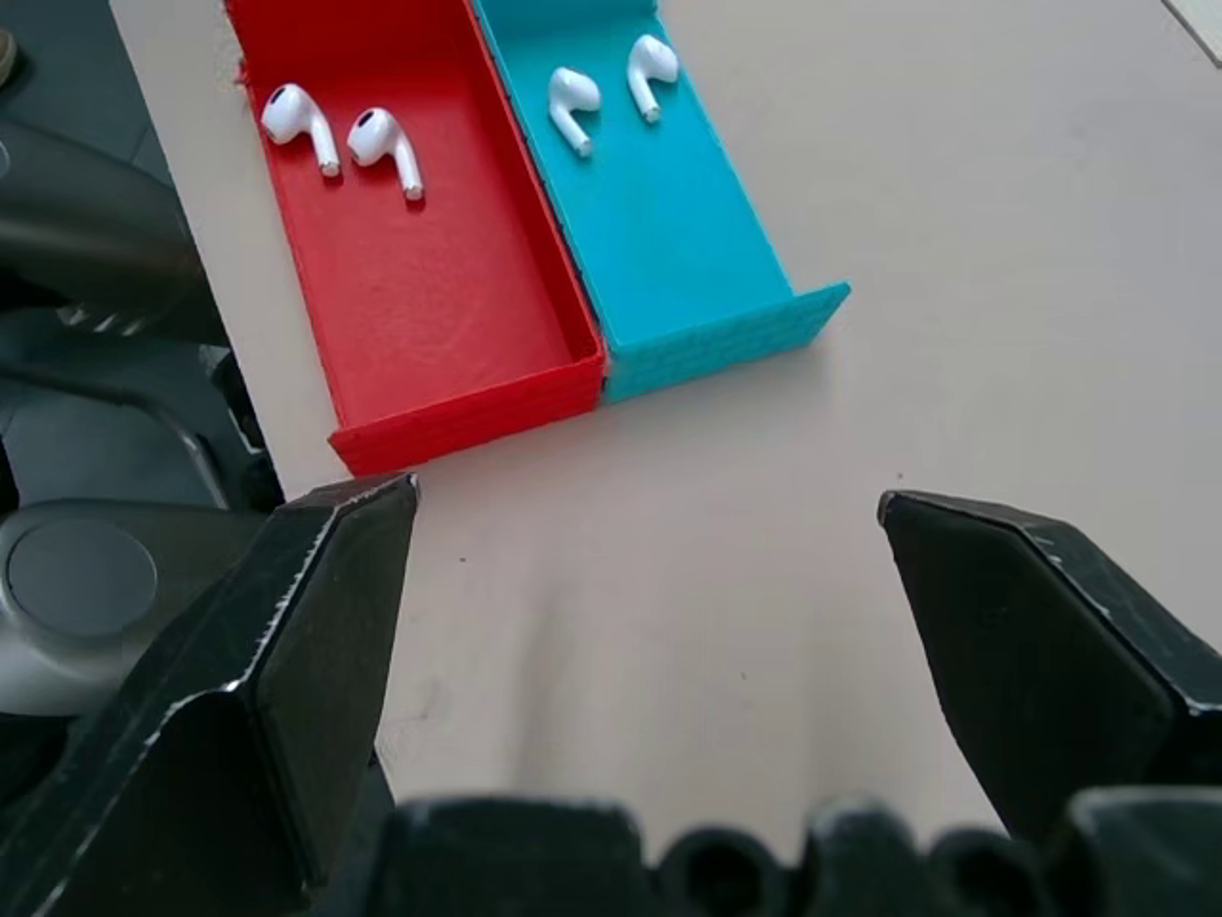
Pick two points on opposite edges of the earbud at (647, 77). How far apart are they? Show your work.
Actual size ≈ 2.4 cm
Edge pixels: (636, 103), (664, 42)
Size in pixels = √((664 - 636)² + (103 - 42)²) = 67 px
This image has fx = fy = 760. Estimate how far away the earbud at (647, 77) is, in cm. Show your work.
Distance from the camera = focal length · actual size / size in pixels = 760 · 2.4 / 67 = 27.2 cm
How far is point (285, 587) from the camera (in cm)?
6.4
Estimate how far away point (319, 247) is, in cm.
23.3
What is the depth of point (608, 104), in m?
0.26
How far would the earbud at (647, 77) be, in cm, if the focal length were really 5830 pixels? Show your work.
Distance from the camera = focal length · actual size / size in pixels = 5830 · 2.4 / 67 = 208.8 cm
